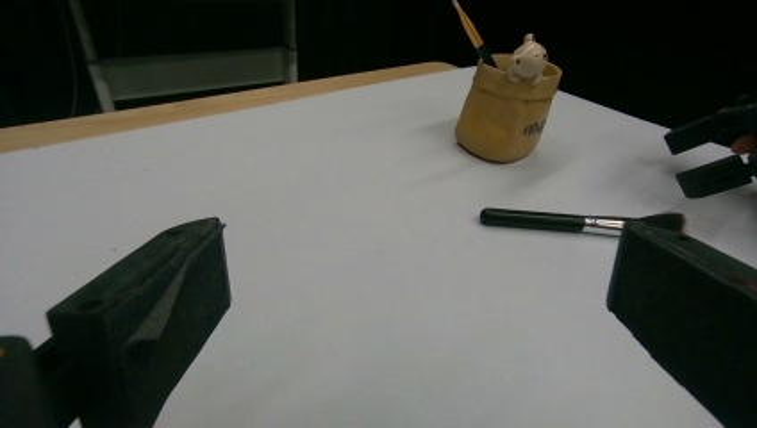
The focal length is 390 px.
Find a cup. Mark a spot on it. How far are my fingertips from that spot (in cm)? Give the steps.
Where the fingertips would meet: at (412, 240), depth ≈ 11.4 cm
Cup: at (506, 107), depth ≈ 32.5 cm
Forward = object depth − fingertip depth = 32.5 − 11.4 = 21.1 cm
Right of the fingertips ≈ 9.7 cm
Down from the fingertips ≈ -9.7 cm
Straight-line distance = √(forward² + right² + down²) = √(21.1² + 9.7² + (-9.7)²) = 25.2 cm
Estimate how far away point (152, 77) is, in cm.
144.7
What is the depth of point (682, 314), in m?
0.070
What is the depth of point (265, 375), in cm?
16.9
